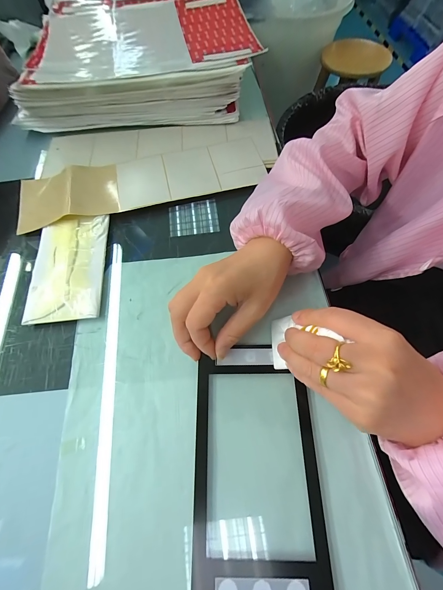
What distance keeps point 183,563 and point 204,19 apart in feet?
2.22

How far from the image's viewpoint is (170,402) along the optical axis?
0.25 metres

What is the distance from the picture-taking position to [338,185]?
27.1 cm

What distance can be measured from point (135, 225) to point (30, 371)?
0.20m

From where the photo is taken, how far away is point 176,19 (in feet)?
1.40

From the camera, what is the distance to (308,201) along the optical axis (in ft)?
0.78

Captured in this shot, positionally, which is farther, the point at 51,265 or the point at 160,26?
the point at 160,26

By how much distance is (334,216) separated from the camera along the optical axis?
262 mm

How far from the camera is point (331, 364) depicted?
0.18 metres

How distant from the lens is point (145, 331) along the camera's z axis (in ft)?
0.91

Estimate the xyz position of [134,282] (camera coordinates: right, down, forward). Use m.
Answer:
(-0.103, -0.015, 0.304)

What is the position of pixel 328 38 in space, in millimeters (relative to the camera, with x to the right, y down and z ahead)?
(532, -1276, 1239)

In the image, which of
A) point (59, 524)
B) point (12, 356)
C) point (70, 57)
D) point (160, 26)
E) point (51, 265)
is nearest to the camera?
point (59, 524)

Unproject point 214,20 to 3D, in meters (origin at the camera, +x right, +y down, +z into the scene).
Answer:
(-0.011, -0.448, 0.404)

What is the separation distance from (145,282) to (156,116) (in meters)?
0.27

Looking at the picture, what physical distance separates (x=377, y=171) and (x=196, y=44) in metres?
0.33

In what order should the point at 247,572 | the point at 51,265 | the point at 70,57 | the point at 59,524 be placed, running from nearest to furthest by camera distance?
the point at 247,572 < the point at 59,524 < the point at 51,265 < the point at 70,57

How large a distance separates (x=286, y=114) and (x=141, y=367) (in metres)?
0.79

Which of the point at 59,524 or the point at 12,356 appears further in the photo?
the point at 12,356

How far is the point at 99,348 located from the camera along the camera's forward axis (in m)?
0.27

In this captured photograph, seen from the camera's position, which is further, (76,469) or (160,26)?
(160,26)

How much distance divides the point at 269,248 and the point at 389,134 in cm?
17.3

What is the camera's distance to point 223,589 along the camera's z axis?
19.2cm
